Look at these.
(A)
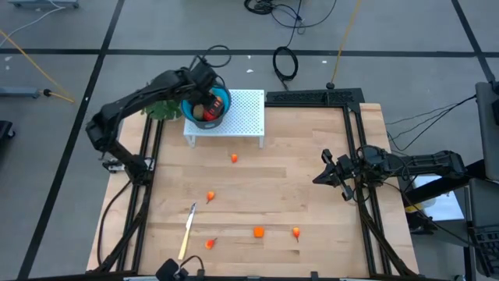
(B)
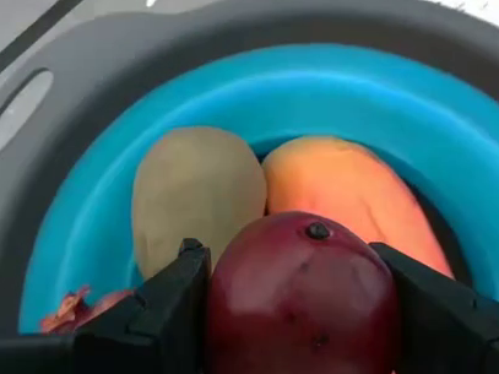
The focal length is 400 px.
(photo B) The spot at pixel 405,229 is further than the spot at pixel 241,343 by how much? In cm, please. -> That's about 5.1 centimeters.
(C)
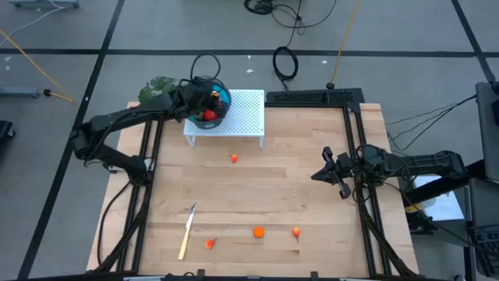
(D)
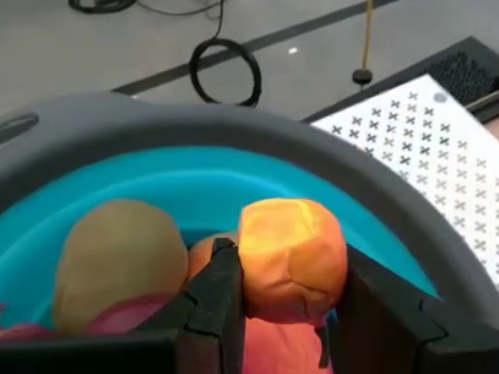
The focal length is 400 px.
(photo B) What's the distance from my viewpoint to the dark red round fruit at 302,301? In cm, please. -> Looks like 7.4 centimeters.
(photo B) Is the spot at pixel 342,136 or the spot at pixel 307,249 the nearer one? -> The spot at pixel 307,249, it seems.
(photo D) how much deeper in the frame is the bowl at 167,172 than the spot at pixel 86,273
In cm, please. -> Depth difference is 3.5 centimeters.
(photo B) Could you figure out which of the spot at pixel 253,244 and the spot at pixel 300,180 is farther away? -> The spot at pixel 300,180 sits farther back.
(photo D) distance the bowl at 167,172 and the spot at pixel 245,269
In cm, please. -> My estimate is 8.9 centimeters.
